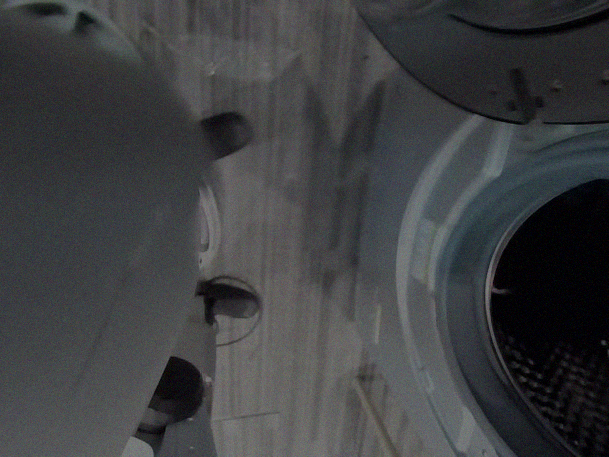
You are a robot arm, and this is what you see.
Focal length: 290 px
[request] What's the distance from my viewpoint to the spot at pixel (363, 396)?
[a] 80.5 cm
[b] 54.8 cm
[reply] a
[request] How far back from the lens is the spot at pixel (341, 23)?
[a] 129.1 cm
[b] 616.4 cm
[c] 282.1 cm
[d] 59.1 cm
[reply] d
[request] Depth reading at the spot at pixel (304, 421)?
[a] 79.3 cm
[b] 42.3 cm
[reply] a
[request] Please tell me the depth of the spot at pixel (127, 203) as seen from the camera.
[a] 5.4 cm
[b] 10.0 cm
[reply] b
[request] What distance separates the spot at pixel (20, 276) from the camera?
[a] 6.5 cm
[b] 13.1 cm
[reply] a
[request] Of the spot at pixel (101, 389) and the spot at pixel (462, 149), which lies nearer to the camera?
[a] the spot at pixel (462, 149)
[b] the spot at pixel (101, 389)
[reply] b
